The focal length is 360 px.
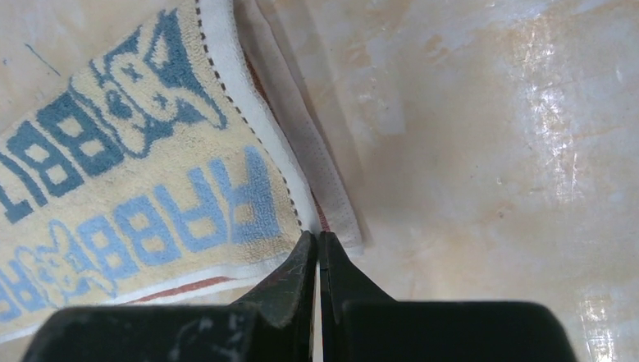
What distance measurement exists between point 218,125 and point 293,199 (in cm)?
4.7

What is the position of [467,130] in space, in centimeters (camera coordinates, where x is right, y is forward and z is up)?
(5.7, 13.4, 1.9)

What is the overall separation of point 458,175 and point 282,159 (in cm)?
7.3

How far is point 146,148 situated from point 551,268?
194 millimetres

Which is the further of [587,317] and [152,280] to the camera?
[152,280]

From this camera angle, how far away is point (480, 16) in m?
0.120

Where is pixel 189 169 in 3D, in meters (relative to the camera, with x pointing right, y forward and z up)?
(-0.064, 0.178, 0.006)

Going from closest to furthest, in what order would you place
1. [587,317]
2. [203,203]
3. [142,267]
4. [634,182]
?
[634,182]
[587,317]
[203,203]
[142,267]

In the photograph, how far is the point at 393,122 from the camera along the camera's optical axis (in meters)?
0.143

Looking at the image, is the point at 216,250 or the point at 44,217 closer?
the point at 216,250

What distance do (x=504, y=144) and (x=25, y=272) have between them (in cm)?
32.3

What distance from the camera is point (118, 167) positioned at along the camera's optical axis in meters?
0.192

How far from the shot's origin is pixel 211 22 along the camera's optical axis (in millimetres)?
142

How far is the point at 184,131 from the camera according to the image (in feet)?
0.554

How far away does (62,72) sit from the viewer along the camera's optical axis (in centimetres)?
19.1

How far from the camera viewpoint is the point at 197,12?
0.143 metres

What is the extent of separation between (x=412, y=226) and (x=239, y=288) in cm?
10.6

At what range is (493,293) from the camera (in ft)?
0.503

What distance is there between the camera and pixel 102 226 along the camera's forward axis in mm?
215

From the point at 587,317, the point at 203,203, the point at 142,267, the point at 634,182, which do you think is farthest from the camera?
the point at 142,267

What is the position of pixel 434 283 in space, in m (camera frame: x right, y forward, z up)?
(0.053, 0.162, -0.048)

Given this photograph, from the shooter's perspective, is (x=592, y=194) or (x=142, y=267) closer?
(x=592, y=194)

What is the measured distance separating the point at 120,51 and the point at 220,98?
0.183 ft
